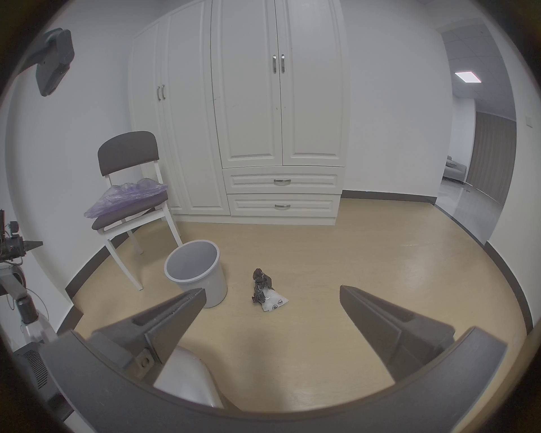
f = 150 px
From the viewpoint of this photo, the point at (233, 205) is 1061 mm away.
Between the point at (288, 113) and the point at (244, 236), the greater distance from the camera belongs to the point at (244, 236).
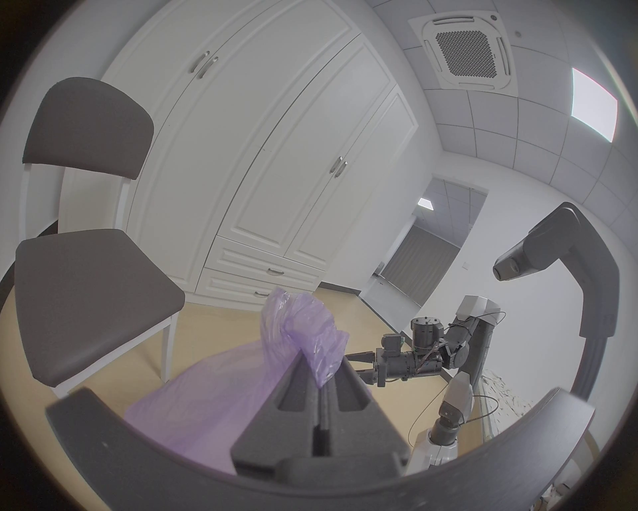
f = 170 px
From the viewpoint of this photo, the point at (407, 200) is 2336 mm away.
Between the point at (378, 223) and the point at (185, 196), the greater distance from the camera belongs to the point at (378, 223).
